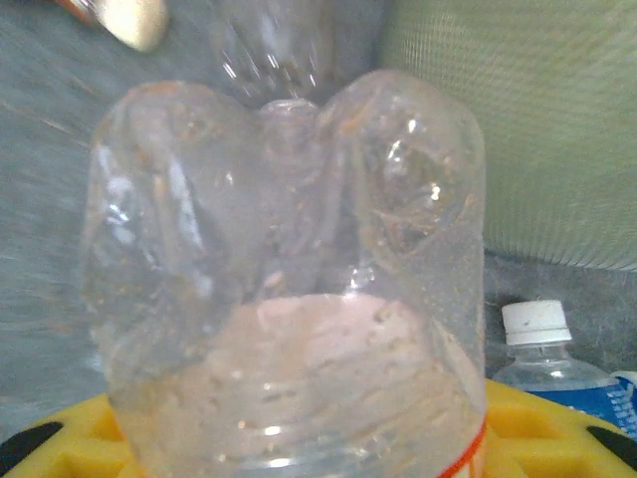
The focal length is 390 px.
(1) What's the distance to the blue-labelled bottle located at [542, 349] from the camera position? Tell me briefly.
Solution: The camera sees the blue-labelled bottle located at [542, 349] at a depth of 19.6 centimeters.
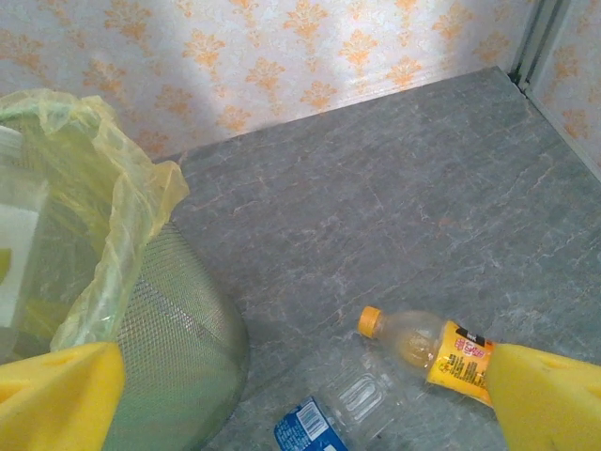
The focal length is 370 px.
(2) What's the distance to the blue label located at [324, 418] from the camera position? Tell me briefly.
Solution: The camera sees the blue label located at [324, 418] at a depth of 32.4 centimeters.
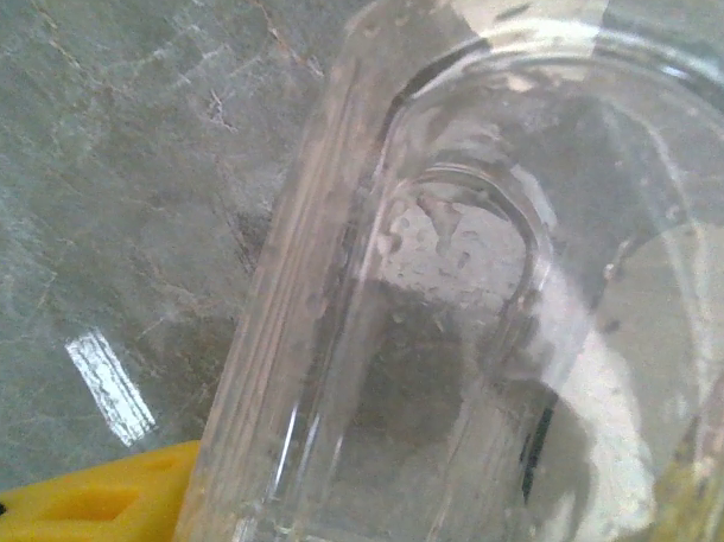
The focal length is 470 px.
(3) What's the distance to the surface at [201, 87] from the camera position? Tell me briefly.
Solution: The camera sees the surface at [201, 87] at a depth of 10.9 centimeters.
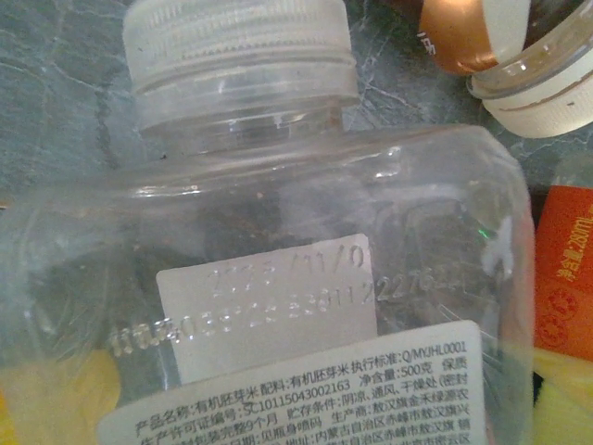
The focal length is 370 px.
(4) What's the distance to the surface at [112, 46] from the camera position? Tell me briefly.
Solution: The camera sees the surface at [112, 46] at a depth of 8.7 centimeters.
